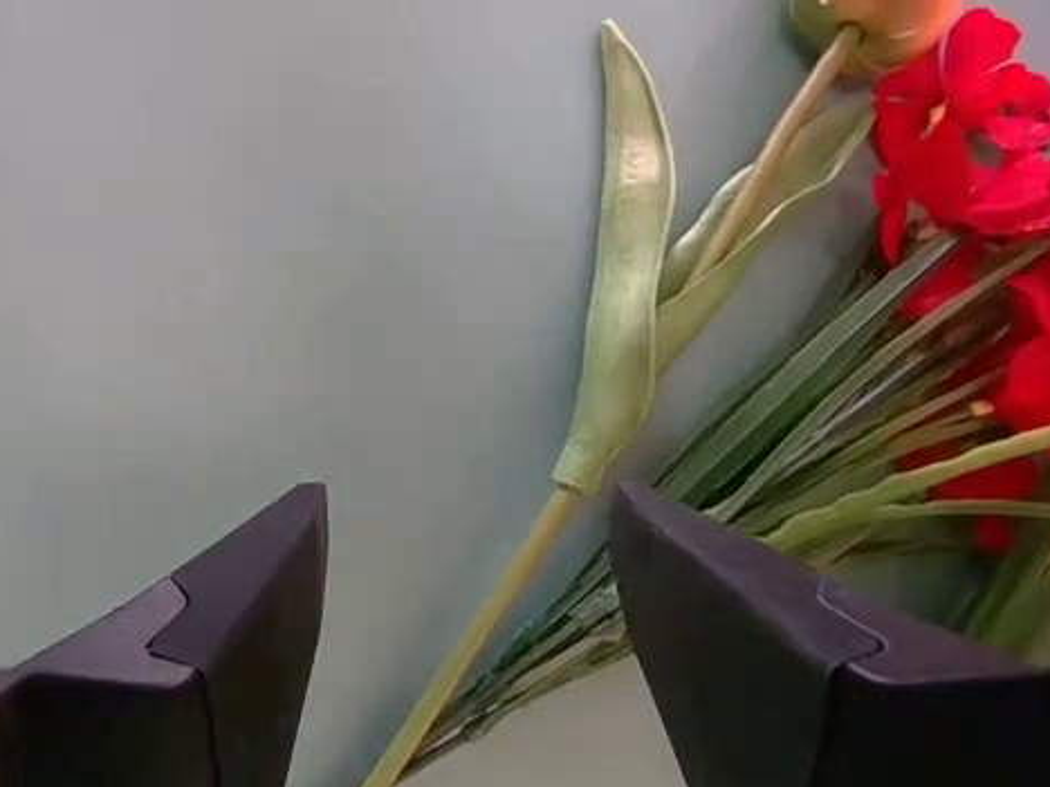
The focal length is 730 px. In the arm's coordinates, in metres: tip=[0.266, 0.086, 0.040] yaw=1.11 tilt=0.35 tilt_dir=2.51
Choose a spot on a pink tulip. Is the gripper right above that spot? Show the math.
Pink tulip: pixel (647, 247)
Where the gripper would land: (453, 477)
Error right in the picture ≈ 0.039 m
Error up in the picture ≈ 0.049 m
Picture right, in the arm's axes = (cos(yaw), sin(yaw)) = (cos(1.11), sin(1.11)) = (0.445, 0.896)
Picture up, in the arm's axes = (-sin(yaw), cos(yaw)) = (-0.896, 0.445)
Move = error right · picture right + error up · picture up = 0.039 · (0.445, 0.896) + 0.049 · (-0.896, 0.445) = (-0.027, 0.057) m
New position = tip + move = (0.266, 0.086) + (-0.027, 0.057) = (0.239, 0.143) m
Length of the move = √((-0.027)² + 0.057²) = 0.063 m
Lined up (within 0.02 m)? 0.063 ≥ 0.02, so no
